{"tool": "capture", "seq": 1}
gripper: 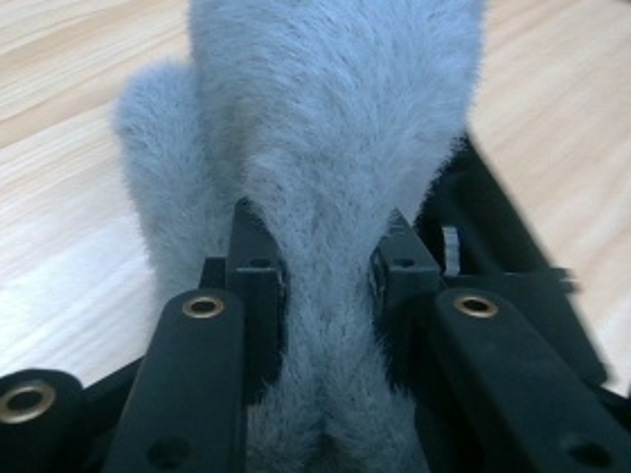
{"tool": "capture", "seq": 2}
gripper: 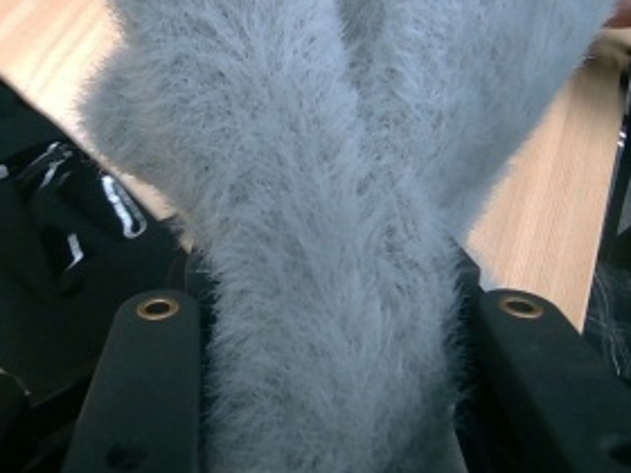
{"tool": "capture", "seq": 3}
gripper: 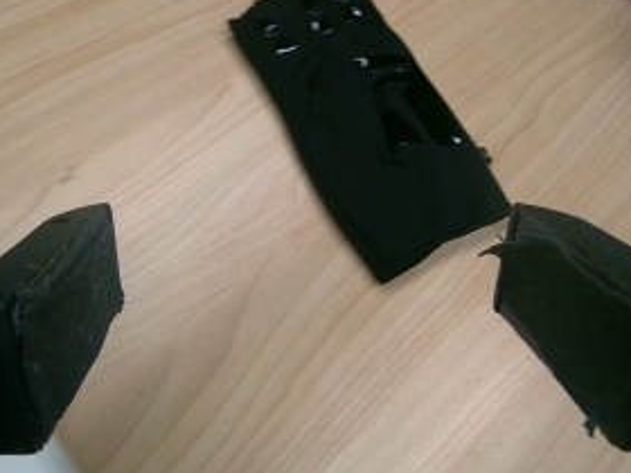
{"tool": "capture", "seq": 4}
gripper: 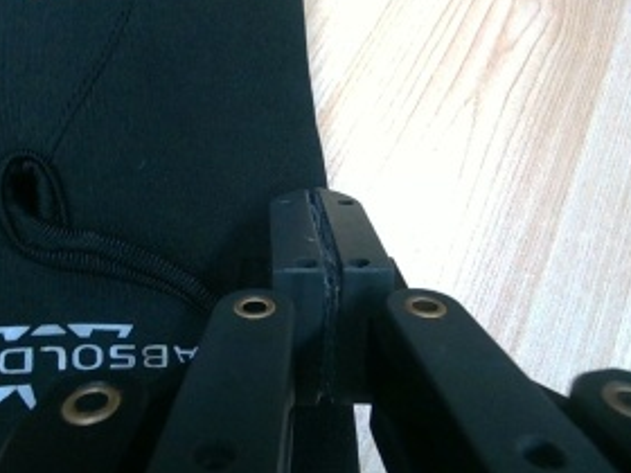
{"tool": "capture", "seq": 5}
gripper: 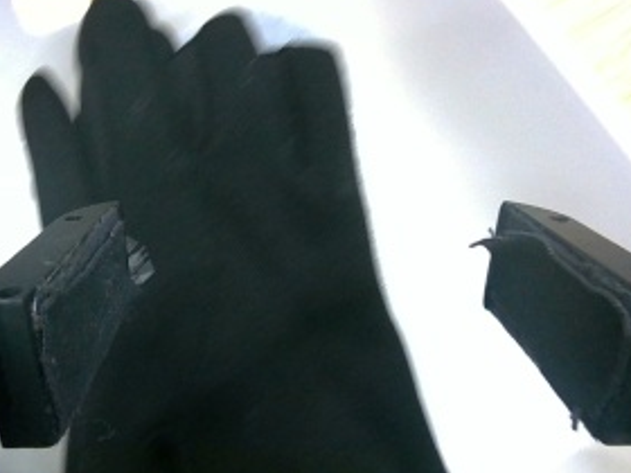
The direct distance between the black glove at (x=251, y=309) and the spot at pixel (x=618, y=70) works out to 24cm.
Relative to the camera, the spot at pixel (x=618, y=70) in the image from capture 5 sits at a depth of 28cm.
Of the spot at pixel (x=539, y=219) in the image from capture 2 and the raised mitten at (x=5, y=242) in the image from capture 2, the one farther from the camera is the spot at pixel (x=539, y=219) in the image from capture 2.
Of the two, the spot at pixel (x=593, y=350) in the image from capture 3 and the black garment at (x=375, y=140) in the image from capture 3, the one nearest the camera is the spot at pixel (x=593, y=350) in the image from capture 3.
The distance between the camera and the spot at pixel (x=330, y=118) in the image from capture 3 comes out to 27cm.
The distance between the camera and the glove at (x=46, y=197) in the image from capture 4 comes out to 10cm.
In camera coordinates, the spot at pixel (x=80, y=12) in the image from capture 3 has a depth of 28cm.
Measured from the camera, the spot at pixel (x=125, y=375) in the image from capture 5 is 19cm away.
